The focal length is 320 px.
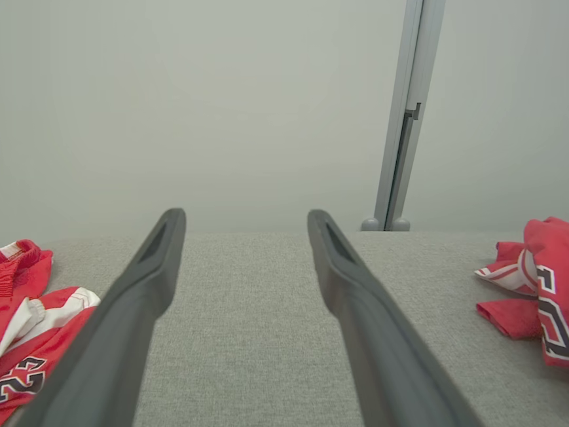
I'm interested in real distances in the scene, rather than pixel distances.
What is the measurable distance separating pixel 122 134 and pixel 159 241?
0.66 meters

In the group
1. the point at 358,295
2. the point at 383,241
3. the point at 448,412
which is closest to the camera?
the point at 448,412

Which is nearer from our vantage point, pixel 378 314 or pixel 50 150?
pixel 378 314

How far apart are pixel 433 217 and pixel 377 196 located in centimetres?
14.6

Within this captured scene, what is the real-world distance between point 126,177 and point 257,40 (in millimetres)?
404

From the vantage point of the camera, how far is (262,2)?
0.56 metres

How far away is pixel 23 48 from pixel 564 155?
1.14 metres

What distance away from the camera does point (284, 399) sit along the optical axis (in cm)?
23.0

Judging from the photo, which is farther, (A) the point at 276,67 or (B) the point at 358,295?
(A) the point at 276,67

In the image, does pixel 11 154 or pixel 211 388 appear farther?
pixel 11 154

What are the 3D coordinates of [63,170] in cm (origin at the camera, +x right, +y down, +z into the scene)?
(-49.6, -9.5, 67.1)

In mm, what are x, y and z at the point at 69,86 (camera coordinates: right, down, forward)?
(-433, -255, 593)

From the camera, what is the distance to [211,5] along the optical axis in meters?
0.55

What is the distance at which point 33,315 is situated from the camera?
9.83 inches

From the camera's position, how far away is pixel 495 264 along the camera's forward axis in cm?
34.7

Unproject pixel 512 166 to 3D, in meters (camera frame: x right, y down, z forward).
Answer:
(0.493, -0.103, 0.724)

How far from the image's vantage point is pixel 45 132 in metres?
0.63

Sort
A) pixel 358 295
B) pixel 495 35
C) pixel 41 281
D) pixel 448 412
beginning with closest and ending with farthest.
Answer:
pixel 448 412, pixel 358 295, pixel 41 281, pixel 495 35

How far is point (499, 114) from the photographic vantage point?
671 mm

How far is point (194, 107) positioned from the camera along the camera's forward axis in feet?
2.07

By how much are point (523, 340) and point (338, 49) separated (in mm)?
531

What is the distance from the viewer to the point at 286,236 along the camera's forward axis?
1.498 ft

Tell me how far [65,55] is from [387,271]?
26.93 inches
